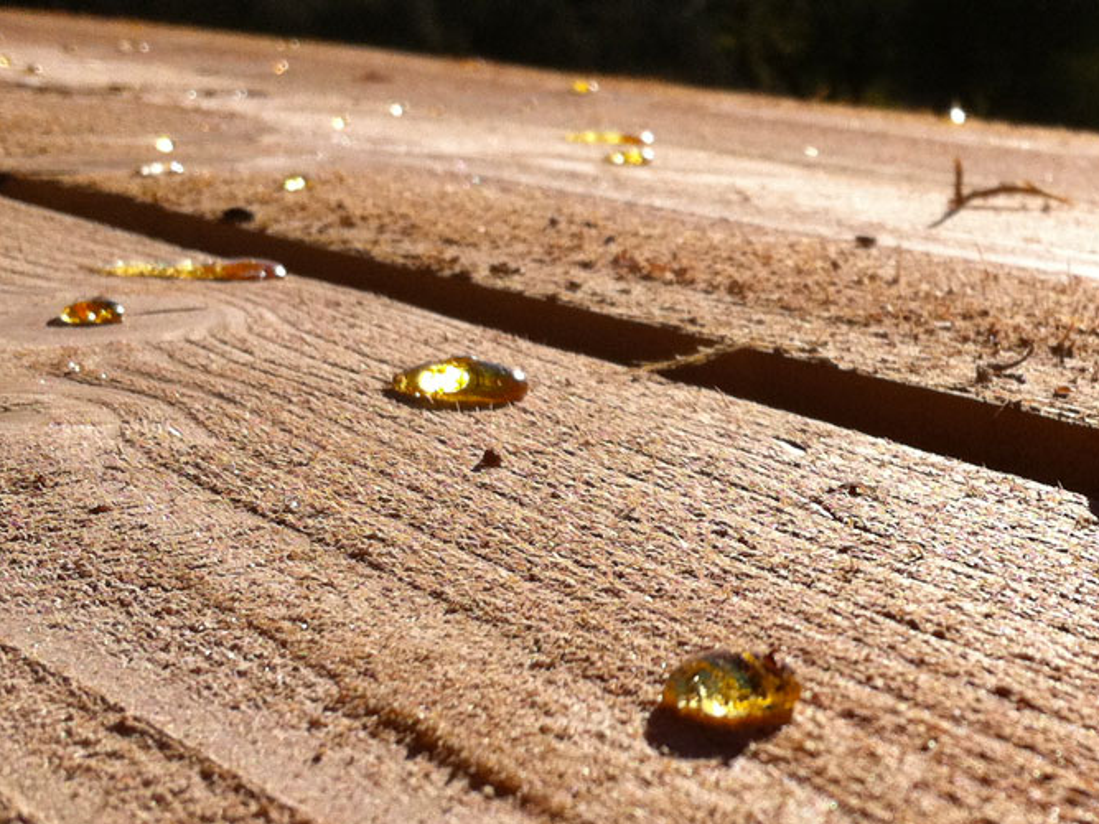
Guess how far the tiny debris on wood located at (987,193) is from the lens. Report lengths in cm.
around 31.3 cm
